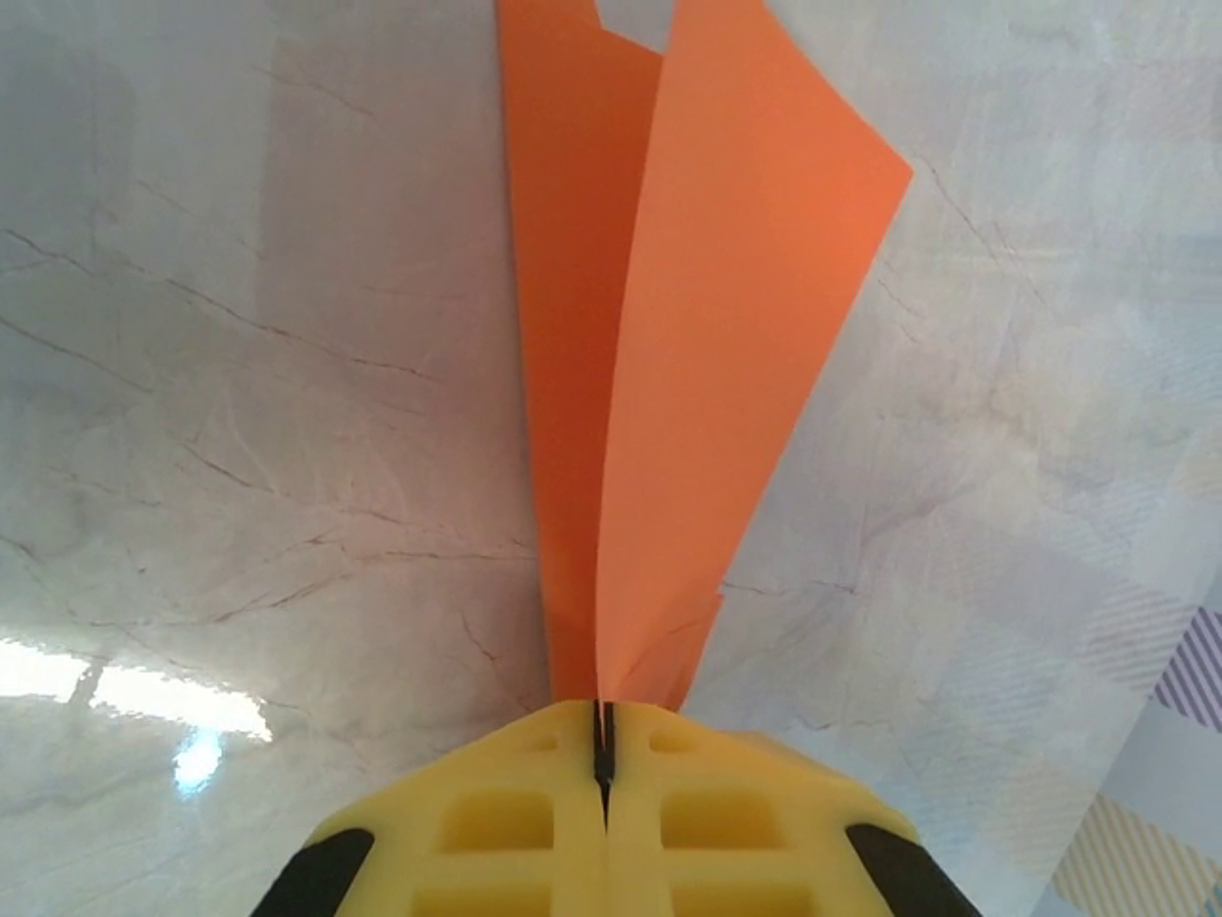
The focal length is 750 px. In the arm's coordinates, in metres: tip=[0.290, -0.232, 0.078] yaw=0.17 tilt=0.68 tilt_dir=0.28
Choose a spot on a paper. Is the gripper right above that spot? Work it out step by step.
Paper: at (707, 205)
Where the gripper would land: (396, 557)
Error right in the picture ≈ 0.074 m
Error up in the picture ≈ 0.058 m
Picture right, in the arm's axes = (cos(yaw), sin(yaw)) = (cos(0.17), sin(0.17)) = (0.986, 0.169)
Picture up, in the arm's axes = (-sin(yaw), cos(yaw)) = (-0.169, 0.986)
Move = error right * picture right + error up * picture up = 0.074 * (0.986, 0.169) + 0.058 * (-0.169, 0.986) = (0.063, 0.070) m
Goal = tip + move = (0.290, -0.232) + (0.063, 0.070) = (0.353, -0.162) m
Length of the move = sqrt(0.063^2 + 0.070^2) = 0.094 m
Lined up (within 0.02 m)? 0.094 >= 0.02, so no
